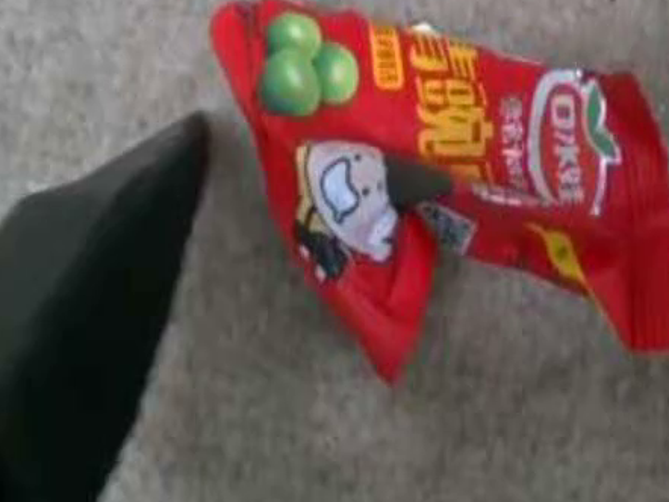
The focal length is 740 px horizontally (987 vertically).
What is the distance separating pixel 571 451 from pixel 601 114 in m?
0.044

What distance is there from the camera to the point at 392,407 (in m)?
0.129

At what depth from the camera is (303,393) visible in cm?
13.1

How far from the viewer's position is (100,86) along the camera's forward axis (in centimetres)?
13.4

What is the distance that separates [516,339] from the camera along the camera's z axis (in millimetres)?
127

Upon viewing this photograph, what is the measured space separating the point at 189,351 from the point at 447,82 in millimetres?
55

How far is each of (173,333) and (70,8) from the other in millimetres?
46

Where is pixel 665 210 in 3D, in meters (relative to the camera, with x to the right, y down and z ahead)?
(0.052, -0.004, 0.110)

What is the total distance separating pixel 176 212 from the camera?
0.114 m

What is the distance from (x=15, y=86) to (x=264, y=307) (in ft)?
0.170

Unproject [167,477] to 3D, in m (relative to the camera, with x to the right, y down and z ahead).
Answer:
(-0.027, 0.028, 0.133)

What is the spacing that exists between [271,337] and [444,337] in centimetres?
2.9

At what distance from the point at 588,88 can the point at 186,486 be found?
8.4 centimetres

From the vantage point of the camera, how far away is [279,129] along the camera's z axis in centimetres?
11.2

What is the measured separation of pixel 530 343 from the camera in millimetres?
126

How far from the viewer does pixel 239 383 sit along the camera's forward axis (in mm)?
132

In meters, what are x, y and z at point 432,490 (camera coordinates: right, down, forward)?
(0.017, 0.030, 0.129)

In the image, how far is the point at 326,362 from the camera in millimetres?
130
